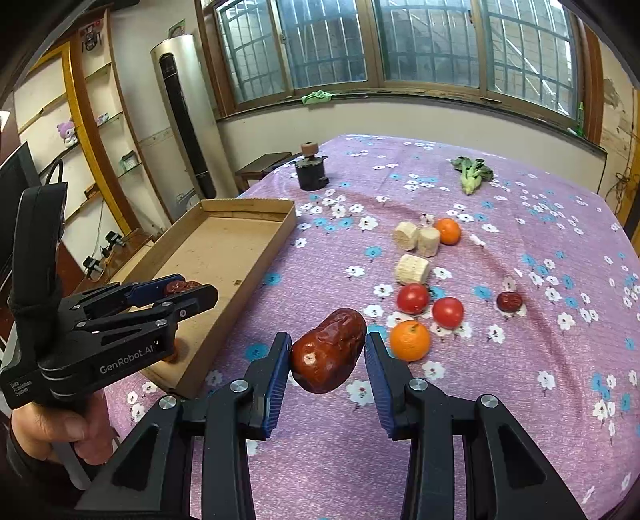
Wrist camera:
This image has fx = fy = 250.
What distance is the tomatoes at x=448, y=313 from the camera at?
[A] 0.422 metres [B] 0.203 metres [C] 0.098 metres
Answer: [B]
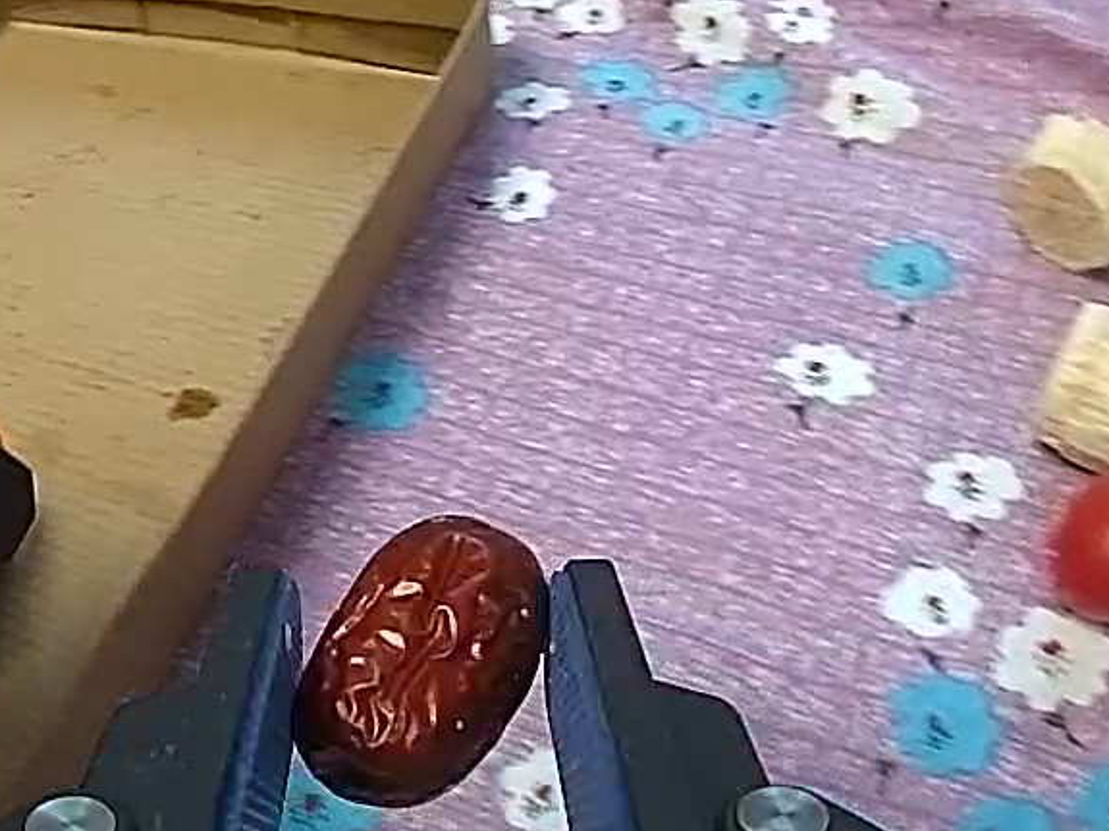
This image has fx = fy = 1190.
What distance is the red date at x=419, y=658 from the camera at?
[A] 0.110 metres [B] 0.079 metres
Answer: [A]
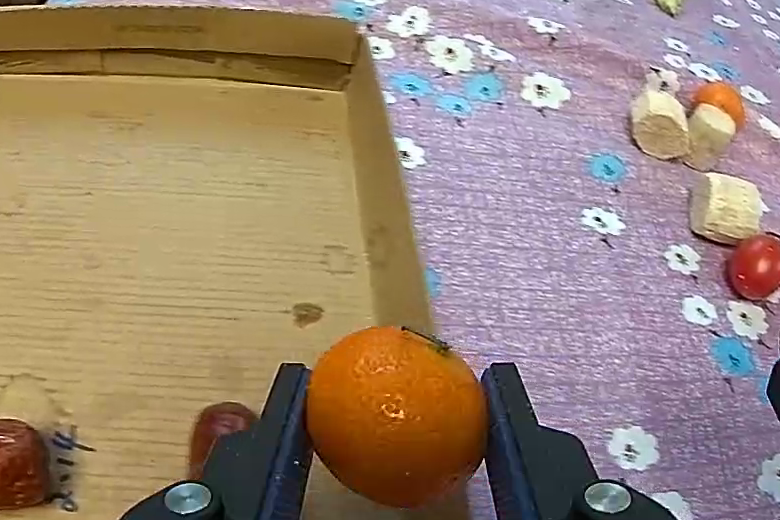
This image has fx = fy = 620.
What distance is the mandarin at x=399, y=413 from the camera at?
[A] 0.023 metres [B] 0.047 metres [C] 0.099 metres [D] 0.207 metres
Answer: [C]
